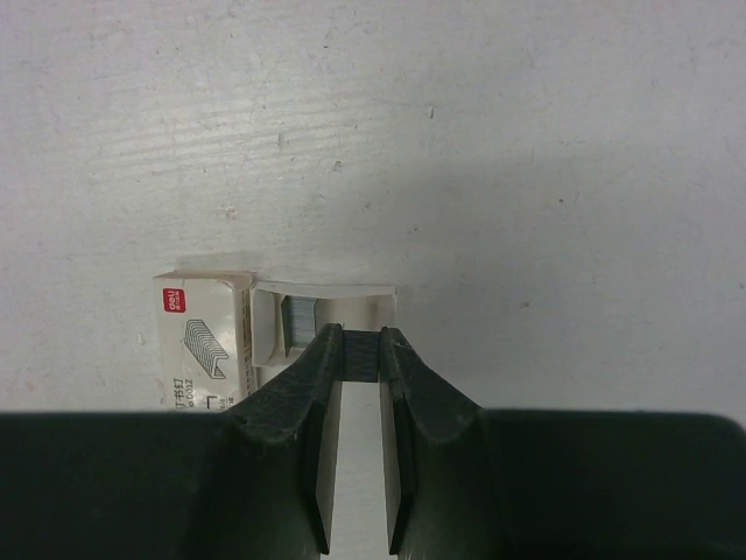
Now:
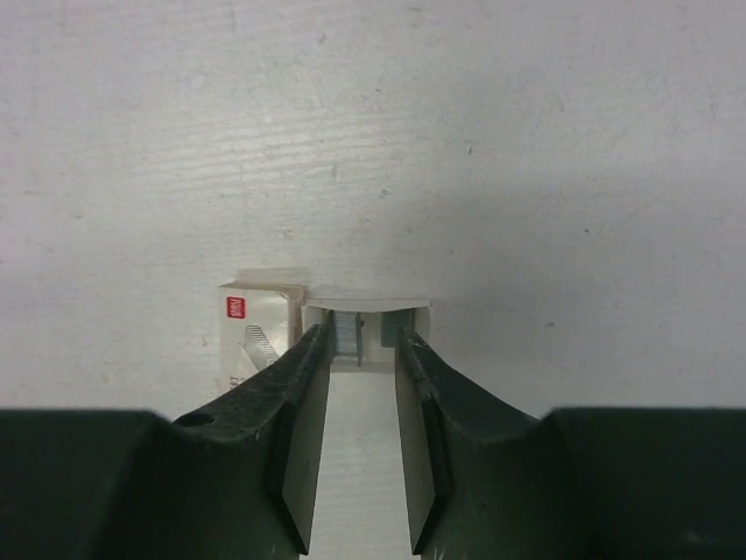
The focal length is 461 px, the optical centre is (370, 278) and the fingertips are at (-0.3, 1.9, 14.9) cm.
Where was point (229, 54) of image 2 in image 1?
[150, 6]
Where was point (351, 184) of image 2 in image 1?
[300, 156]
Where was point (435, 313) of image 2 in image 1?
[399, 298]
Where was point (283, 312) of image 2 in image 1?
[229, 302]
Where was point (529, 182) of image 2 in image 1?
[498, 148]
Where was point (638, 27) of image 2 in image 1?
out of view
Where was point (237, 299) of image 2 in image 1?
[175, 290]
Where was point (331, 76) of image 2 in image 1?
[271, 31]
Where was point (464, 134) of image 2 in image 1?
[425, 95]
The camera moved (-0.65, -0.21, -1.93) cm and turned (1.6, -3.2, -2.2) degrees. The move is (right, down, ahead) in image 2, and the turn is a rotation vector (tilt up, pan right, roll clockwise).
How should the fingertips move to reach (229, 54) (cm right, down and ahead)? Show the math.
Same point in image 1: (150, 6)
Lens distortion: small
With the camera's turn undone = (150, 6) rotated by (-1.6, 3.2, 2.2) degrees = (194, 22)
Disparity in x = 194 − 229 = -35 px
Pixels from centre = 194 − 370 = -176 px
Depth = (focal length × move right − pixels from centre × move ahead) ÷ disparity = (461 × (-0.65) − (-176) × (-1.93)) ÷ (-35) = (-299.65 − 339.68) ÷ (-35) = -639.33 ÷ (-35) = 18.3 cm
Right of the camera = (x − centre x) × depth ÷ focal length = (229 − 370) × 18.3 ÷ 461 = -5.6 cm
Down from the camera = (y − centre y) × depth ÷ focal length = (54 − 278) × 18.3 ÷ 461 = -8.9 cm
From the fingertips = (right, down, depth) − fingertips = (-5.6, -8.9, 18.3) − (-0.3, 1.9, 14.9) = (-5.3, -10.8, 3.4) cm
Would the fingertips close on that exact spot? no
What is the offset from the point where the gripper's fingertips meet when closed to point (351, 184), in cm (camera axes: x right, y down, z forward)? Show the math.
Same point in image 1: (300, 156)
Lens distortion: small
With the camera's turn undone = (300, 156) rotated by (-1.6, 3.2, 2.2) degrees = (331, 168)
Disparity in x = 331 − 351 = -20 px
Pixels from centre = 331 − 370 = -39 px
Depth = (focal length × move right − pixels from centre × move ahead) ÷ disparity = (461 × (-0.65) − (-39) × (-1.93)) ÷ (-20) = (-299.65 − 75.27) ÷ (-20) = -374.92 ÷ (-20) = 18.7 cm
Right of the camera = (x − centre x) × depth ÷ focal length = (351 − 370) × 18.7 ÷ 461 = -0.8 cm
Down from the camera = (y − centre y) × depth ÷ focal length = (184 − 278) × 18.7 ÷ 461 = -3.8 cm
From the fingertips = (right, down, depth) − fingertips = (-0.8, -3.8, 18.7) − (-0.3, 1.9, 14.9) = (-0.5, -5.7, 3.8) cm
Would the fingertips close on that exact spot? no
